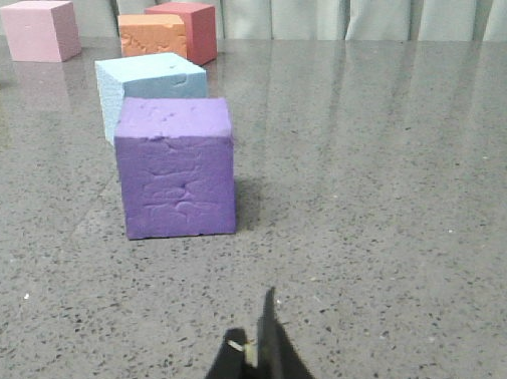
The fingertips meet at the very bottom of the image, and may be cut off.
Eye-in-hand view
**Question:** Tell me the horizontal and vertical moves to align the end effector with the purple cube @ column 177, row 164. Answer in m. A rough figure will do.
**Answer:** 0.04 metres to the left, then 0.01 metres up

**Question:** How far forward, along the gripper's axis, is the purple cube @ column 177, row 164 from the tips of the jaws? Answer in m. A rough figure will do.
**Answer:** about 0.15 metres

